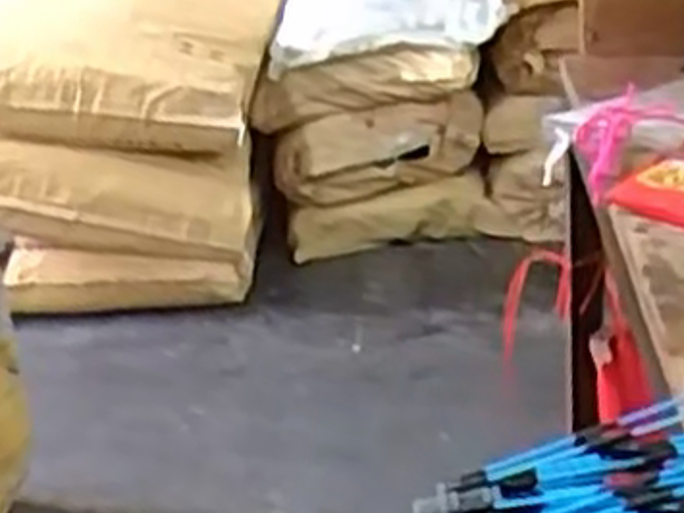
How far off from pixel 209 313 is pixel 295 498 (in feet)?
2.442

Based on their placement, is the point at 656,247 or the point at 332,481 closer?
the point at 656,247

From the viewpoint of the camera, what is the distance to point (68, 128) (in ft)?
8.587

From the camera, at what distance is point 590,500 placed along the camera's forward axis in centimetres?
55.8

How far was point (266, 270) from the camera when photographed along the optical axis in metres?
2.911

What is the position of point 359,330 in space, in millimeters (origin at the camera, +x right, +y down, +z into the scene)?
(36, 149, 2748)

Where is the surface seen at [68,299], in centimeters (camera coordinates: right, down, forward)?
(-55.0, 8.7, 278.1)

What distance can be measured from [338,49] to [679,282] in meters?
2.187

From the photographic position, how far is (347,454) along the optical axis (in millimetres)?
2207

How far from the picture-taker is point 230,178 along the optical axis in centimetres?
260.6

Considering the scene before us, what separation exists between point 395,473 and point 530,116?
42.20 inches

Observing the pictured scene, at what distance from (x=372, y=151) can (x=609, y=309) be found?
1632 millimetres

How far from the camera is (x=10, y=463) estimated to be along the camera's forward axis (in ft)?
6.342

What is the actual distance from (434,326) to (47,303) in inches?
31.04

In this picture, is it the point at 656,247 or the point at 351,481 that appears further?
the point at 351,481

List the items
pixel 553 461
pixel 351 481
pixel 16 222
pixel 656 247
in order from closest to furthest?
pixel 553 461 → pixel 656 247 → pixel 351 481 → pixel 16 222

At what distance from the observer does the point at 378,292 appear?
283.2cm

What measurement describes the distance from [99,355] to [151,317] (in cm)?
16.6

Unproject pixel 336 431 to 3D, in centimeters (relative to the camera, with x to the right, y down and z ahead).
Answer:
(-0.9, 28.7, 225.5)

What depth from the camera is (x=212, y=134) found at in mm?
2593

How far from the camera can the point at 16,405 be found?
198.4 cm

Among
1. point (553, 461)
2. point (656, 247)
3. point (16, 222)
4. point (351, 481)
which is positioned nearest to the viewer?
point (553, 461)

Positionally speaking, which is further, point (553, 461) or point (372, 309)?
point (372, 309)
